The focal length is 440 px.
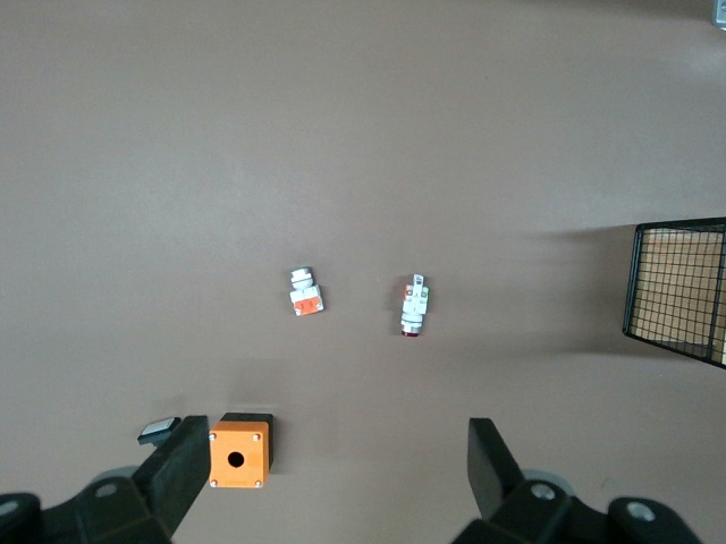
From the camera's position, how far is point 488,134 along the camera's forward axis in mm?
598

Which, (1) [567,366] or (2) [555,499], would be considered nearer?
(2) [555,499]

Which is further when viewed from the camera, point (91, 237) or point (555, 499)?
point (91, 237)

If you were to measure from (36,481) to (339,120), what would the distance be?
26.85 inches

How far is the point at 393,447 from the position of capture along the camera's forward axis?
2.084 feet

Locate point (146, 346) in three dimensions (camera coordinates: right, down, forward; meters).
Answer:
(-0.314, 0.099, 0.625)

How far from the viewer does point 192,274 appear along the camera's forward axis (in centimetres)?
61.6

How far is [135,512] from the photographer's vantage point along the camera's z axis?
0.095 metres

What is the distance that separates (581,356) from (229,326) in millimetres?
501

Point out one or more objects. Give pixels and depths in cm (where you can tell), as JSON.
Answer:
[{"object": "red button", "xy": [415, 305], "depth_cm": 58.0}, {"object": "wood-topped black wire rack", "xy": [681, 289]}]

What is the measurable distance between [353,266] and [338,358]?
0.132 m

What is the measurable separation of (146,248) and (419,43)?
1.538ft

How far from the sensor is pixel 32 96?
1.957ft

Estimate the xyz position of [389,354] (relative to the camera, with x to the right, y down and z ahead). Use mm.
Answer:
(33, 110, 624)

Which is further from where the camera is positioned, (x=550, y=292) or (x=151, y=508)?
(x=550, y=292)

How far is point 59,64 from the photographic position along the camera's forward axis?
0.593 metres

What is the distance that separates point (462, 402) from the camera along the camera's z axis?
0.629 m

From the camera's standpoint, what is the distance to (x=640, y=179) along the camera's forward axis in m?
0.602
